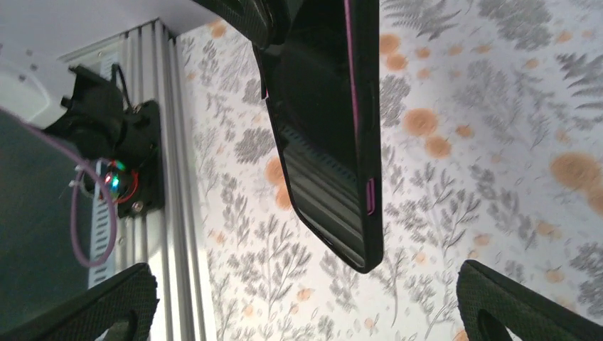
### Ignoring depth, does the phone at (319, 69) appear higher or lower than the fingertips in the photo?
higher

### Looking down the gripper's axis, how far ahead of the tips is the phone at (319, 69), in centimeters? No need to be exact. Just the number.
4

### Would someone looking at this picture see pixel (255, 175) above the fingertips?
yes

